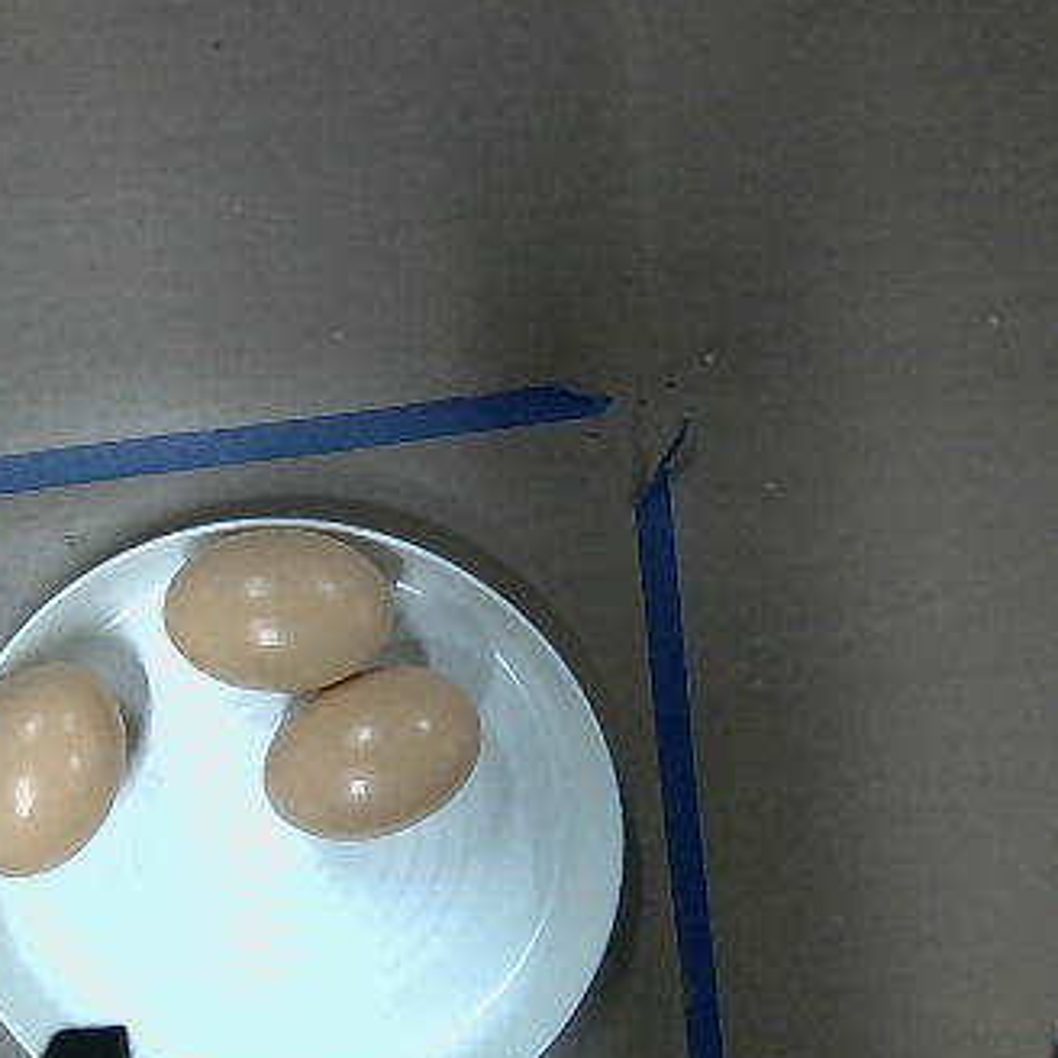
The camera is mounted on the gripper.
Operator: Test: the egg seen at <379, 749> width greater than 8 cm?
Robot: No
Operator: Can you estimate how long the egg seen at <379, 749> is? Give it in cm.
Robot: 5.9 cm.
